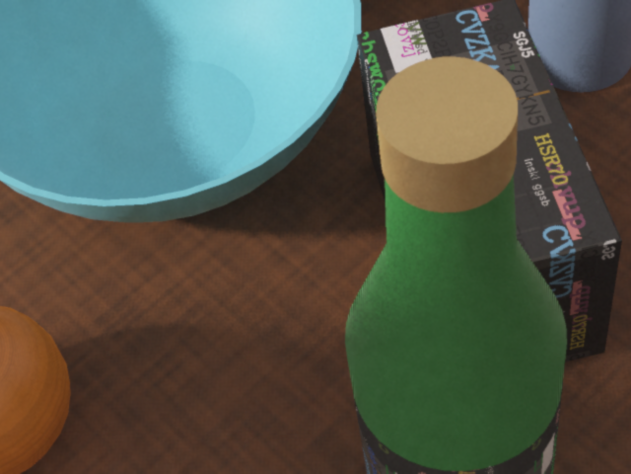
### Work out how far the bottle located at [454, 290] is from the camera's viewpoint. (in centimeters) Round it. Just the number.
30

### Depth comparison between the point at [467, 127] and the bowl located at [142, 97]: which is farther?
bowl located at [142, 97]

### what depth is the point at [141, 313] at
(in centimeters) Round it. Just the number.
53

### Length of the straight line joining the bowl located at [142, 97] and the point at [569, 444] in centimeters? Round it. Just the number.
26

### how far is it the point at [393, 183] to the bottle located at [454, 290]
(in centimeters) Round it. Just the number.
4

### What is the distance between the camera and the point at [180, 221] in centimeters? Round it. Just the number.
55

### Along the viewing direction, how far away is the point at [376, 446] in centimeters? Round it. Just the number.
36

### Give me the depth of the point at [569, 444]. (in centimeters) Round it. Just the number.
47

